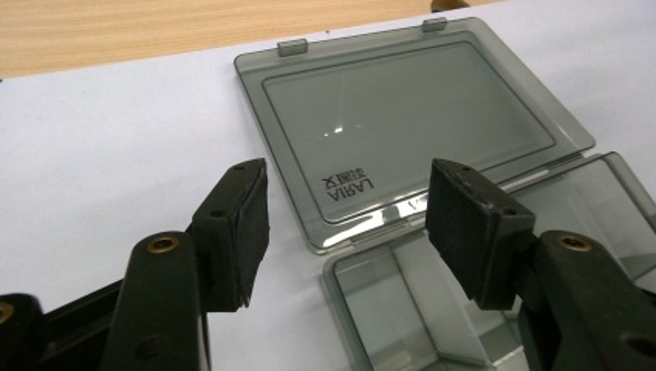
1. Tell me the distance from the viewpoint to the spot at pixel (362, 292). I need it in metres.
Approximately 0.18 m
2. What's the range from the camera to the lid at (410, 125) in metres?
Approximately 0.23 m
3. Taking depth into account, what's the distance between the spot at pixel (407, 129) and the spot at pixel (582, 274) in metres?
Approximately 0.17 m
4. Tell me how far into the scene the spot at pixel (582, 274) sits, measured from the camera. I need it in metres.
Approximately 0.06 m
